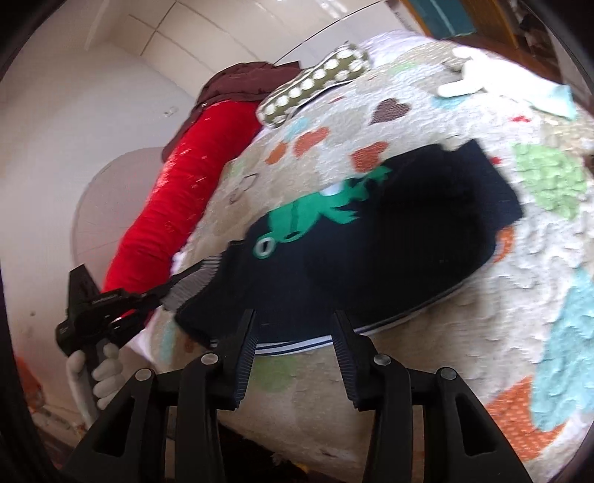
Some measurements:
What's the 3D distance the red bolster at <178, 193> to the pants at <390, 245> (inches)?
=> The distance of the red bolster at <178, 193> from the pants at <390, 245> is about 25.7 in.
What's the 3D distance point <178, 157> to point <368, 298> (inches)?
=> The distance of point <178, 157> from point <368, 298> is about 29.8 in.
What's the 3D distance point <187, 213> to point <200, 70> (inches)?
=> The distance of point <187, 213> from point <200, 70> is about 83.2 in.
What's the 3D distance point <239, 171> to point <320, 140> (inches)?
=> The distance of point <239, 171> from point <320, 140> is about 14.2 in.
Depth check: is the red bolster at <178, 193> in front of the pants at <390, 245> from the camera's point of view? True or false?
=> False.
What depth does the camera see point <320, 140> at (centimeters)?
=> The depth of point <320, 140> is 36.6 cm.
